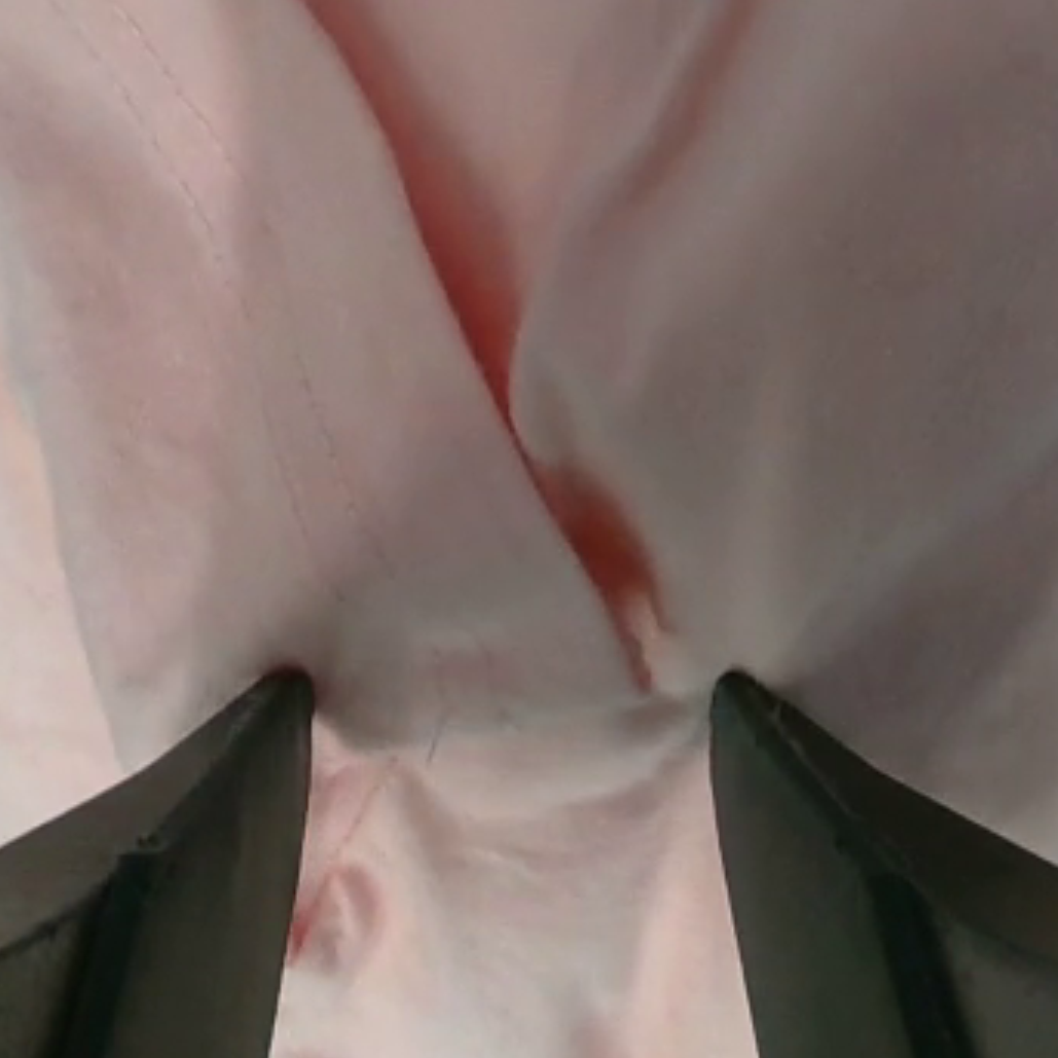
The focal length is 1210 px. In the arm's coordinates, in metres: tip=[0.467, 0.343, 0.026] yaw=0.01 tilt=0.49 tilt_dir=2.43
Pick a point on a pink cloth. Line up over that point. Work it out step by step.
Pink cloth: pixel (519, 263)
Going straight down, the gripper lands at: (517, 681)
Gap right in the picture ≈ -0.001 m
Gap up in the picture ≈ 0.052 m
Picture right, in the arm's axes = (cos(yaw), sin(yaw)) = (cos(0.01), sin(0.01)) = (1.000, 0.010)
Picture up, in the arm's axes = (-sin(yaw), cos(yaw)) = (-0.010, 1.000)
Move = gap right × picture right + gap up × picture up = -0.001 × (1.000, 0.010) + 0.052 × (-0.010, 1.000) = (-0.002, 0.052) m
Goal = tip + move = (0.467, 0.343) + (-0.002, 0.052) = (0.465, 0.395) m
Distance to move = √((-0.002)² + 0.052²) = 0.052 m
Lined up before moving (within 0.02 m)? 0.052 ≥ 0.02, so no
